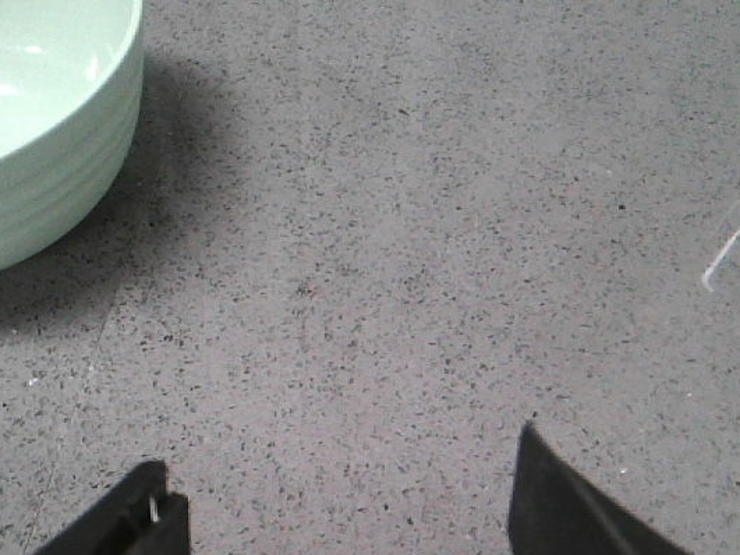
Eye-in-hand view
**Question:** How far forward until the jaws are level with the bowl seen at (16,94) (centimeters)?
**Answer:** approximately 27.0 cm

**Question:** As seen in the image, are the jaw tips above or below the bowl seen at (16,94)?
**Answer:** below

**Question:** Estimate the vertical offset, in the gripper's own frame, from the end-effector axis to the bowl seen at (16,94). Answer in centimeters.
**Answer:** up: 5.4 cm

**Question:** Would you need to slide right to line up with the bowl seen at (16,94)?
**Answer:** no

